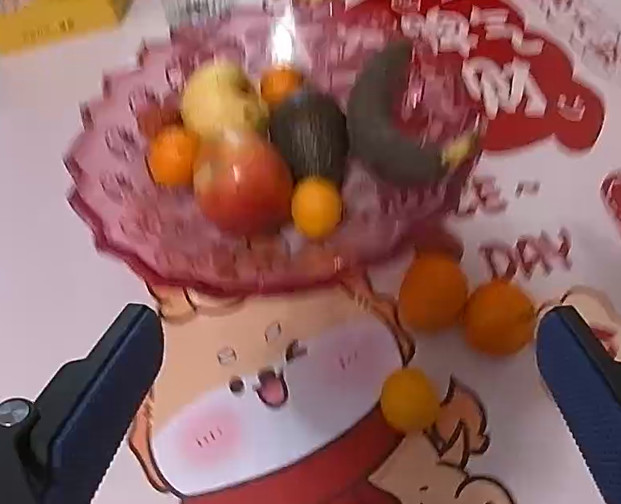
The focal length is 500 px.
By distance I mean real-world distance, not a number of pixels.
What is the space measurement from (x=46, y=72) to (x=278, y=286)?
0.418 meters

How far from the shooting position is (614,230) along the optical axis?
0.321 meters

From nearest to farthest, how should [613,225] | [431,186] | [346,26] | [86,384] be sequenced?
[86,384]
[431,186]
[613,225]
[346,26]

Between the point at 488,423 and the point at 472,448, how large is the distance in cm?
1.8

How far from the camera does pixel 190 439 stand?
0.885 ft

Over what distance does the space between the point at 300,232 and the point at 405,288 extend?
0.079 metres

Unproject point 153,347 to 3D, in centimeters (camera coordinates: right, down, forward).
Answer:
(-3.7, 2.3, 11.1)

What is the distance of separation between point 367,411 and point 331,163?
0.160 meters

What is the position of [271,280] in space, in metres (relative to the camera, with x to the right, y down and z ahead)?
(-0.019, 0.014, 0.244)

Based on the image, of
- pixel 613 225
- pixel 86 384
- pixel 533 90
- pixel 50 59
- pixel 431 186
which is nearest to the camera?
pixel 86 384

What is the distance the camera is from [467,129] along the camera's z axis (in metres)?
0.288

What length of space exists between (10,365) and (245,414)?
17.2cm

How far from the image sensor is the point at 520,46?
1.454 feet

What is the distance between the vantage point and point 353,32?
1.217 feet

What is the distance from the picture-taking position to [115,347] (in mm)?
97

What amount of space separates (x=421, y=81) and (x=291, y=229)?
144mm

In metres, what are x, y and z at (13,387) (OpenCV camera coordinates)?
(-0.202, 0.100, 0.286)

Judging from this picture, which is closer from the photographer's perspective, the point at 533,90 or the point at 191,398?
the point at 191,398

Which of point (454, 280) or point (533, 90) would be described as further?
point (533, 90)

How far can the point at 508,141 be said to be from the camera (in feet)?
1.227

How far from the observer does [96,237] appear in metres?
0.262

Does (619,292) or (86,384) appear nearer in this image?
(86,384)

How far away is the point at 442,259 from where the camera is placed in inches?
10.85
